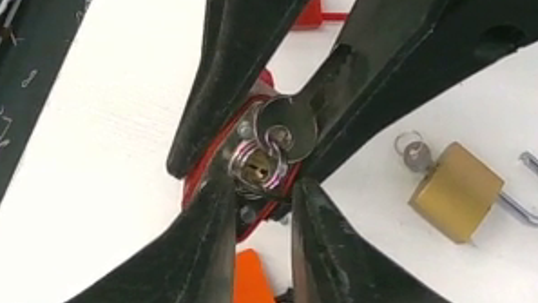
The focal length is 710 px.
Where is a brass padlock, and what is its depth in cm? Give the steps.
Location: (459, 191)
Edge pixels: (470, 240), (482, 161)
Size in the image = sqrt((482 - 470)**2 + (240 - 161)**2) = 80 px
Real size ~ 4.8 cm
Distance = focal length * real size / size in the image = 710 * 4.8 / 80 = 42.6 cm
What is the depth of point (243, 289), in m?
0.383
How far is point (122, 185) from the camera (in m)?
0.405
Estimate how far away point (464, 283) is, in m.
0.424
